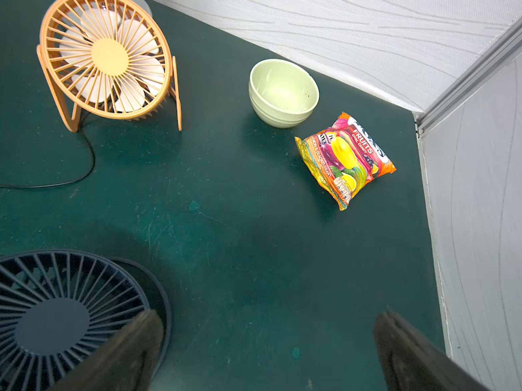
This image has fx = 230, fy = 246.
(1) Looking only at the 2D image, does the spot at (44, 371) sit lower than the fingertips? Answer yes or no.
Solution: Yes.
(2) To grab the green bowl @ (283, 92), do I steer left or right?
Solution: right
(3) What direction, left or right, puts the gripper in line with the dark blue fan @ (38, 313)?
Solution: left
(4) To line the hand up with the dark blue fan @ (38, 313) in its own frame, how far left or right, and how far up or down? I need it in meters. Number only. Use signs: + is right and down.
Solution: [-0.154, 0.047]
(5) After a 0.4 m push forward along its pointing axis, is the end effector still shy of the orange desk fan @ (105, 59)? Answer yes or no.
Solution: No.
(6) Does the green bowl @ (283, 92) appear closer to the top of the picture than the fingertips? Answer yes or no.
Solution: Yes.
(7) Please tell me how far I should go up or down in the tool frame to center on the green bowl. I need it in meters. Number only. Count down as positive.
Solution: -0.062
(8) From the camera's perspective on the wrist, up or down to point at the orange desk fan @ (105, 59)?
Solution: up
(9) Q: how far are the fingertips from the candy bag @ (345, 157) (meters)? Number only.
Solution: 0.315
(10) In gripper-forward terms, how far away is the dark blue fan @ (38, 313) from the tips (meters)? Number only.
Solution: 0.040
